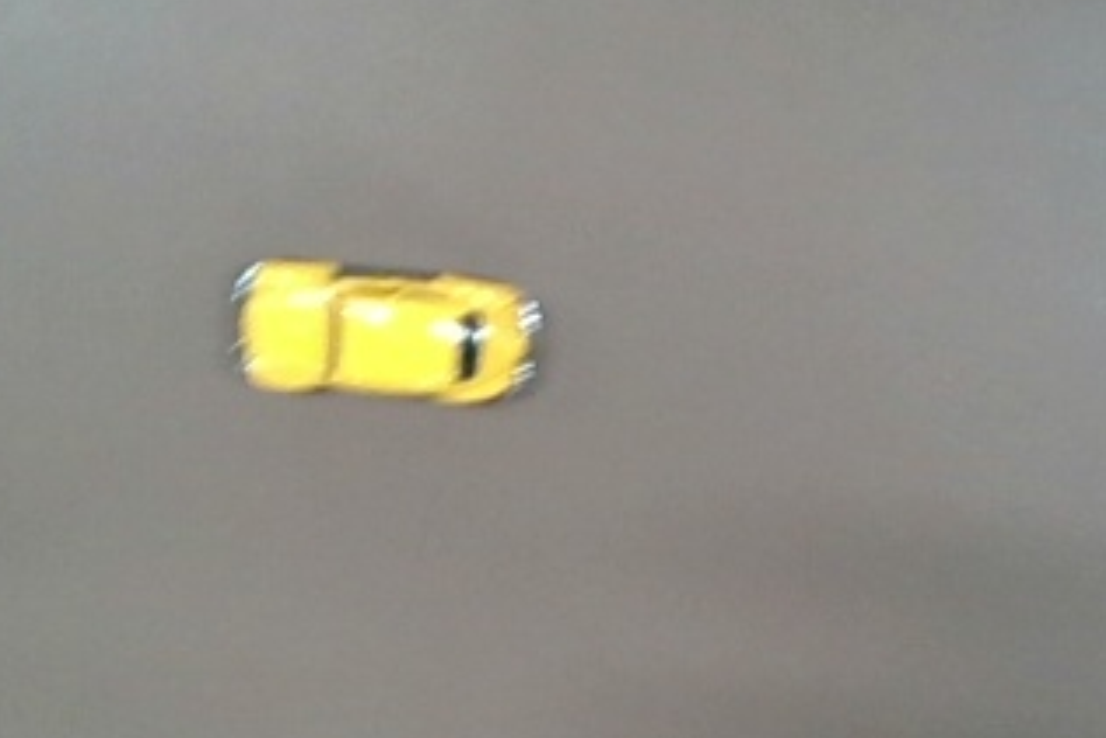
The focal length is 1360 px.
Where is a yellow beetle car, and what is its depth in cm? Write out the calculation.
Location: (313, 323)
Edge pixels: (237, 321), (534, 343)
Span in the image = √((534 - 237)² + (343 - 321)²) = 298 px
Physical span ≈ 11.0 cm
Depth = focal length · physical span / span in the image = 1360 · 11.0 / 298 = 50.2 cm
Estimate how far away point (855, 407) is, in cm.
53.4
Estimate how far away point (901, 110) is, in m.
0.52
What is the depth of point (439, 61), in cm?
50.9
